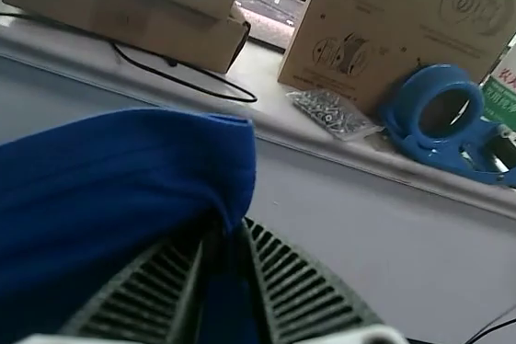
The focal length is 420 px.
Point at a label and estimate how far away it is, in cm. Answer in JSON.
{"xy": [514, 89], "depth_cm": 44.9}
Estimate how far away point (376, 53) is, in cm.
42.2
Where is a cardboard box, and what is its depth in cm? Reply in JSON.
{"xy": [397, 4], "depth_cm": 39.9}
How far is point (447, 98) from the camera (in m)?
0.422
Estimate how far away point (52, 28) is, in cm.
34.5
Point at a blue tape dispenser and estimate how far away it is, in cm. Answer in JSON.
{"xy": [474, 147], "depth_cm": 45.0}
